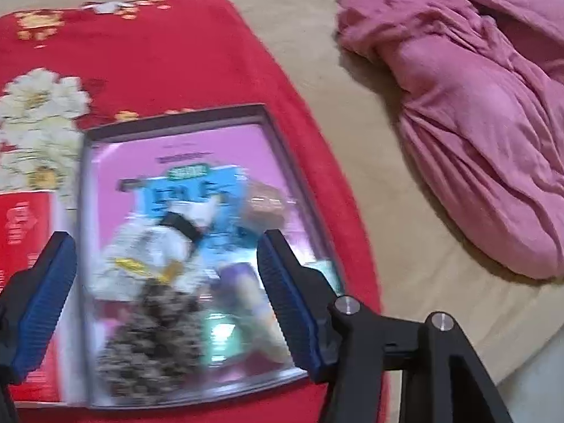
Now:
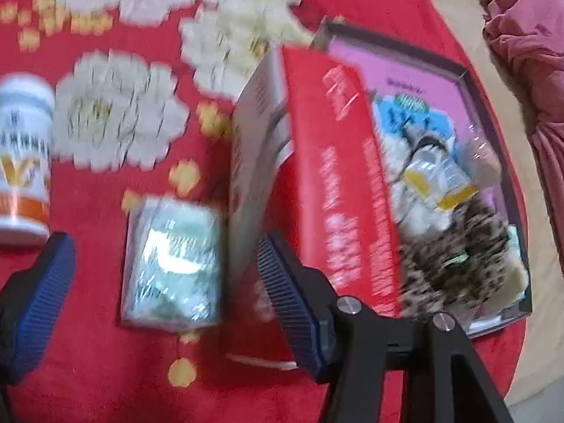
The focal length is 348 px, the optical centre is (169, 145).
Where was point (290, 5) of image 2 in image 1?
[76, 120]
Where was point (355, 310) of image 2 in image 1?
on the gripper
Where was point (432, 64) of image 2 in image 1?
[219, 118]
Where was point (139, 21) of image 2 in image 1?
out of view
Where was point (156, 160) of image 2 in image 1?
out of view
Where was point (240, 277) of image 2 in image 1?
out of view
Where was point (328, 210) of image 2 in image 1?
out of view
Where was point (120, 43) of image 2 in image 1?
out of view
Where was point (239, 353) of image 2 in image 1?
out of view
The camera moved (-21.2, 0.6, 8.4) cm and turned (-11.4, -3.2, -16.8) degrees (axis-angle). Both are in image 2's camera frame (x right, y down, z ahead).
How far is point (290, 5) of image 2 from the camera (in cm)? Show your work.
In image 1: (76, 120)
Lens distortion: too large to triangulate
Estimated depth ≈ 36.3 cm
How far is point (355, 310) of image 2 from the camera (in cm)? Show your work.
In image 1: it moves with the camera, so can't triangulate
Estimated depth ≈ 7.1 cm
